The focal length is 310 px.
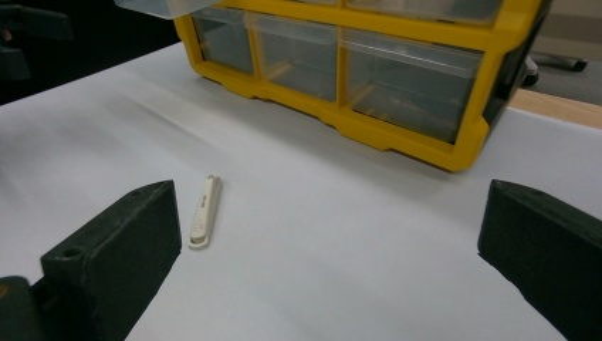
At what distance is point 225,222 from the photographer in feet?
0.817

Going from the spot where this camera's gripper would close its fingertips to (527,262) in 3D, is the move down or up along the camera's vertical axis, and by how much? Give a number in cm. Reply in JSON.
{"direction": "down", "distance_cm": 1.7}

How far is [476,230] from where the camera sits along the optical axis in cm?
22.5

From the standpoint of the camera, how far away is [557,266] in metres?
0.070

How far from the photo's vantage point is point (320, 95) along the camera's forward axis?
0.333 metres

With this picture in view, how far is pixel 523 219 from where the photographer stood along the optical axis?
0.078 metres

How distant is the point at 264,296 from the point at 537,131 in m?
0.305

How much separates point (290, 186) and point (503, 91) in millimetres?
199

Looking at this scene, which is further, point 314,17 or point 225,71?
point 225,71

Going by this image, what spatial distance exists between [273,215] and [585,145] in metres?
0.295

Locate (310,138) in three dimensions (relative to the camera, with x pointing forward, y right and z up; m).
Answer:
(0.326, 0.010, 0.033)

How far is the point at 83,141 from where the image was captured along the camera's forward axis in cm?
35.2

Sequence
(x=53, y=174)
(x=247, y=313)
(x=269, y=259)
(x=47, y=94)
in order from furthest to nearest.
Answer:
(x=47, y=94) → (x=53, y=174) → (x=269, y=259) → (x=247, y=313)

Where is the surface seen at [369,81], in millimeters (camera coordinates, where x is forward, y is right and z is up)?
(284, 64, 81)

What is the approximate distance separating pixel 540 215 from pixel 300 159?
0.774 feet

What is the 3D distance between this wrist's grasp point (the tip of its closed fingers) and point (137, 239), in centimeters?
6.3

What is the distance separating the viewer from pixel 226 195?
27.2 centimetres

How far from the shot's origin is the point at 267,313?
19.3 cm

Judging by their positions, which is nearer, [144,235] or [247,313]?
[144,235]

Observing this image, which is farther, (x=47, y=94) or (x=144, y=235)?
(x=47, y=94)

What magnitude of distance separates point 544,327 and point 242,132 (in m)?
0.295

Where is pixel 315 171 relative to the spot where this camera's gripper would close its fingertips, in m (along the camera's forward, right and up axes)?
(0.175, 0.005, 0.006)

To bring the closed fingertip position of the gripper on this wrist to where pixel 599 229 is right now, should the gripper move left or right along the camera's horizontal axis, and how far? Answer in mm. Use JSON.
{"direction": "right", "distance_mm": 54}

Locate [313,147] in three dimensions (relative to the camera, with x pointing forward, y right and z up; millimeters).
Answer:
(315, 13, 23)

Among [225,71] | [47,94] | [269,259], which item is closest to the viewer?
[269,259]

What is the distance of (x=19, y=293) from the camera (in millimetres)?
52

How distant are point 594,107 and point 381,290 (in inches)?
13.85
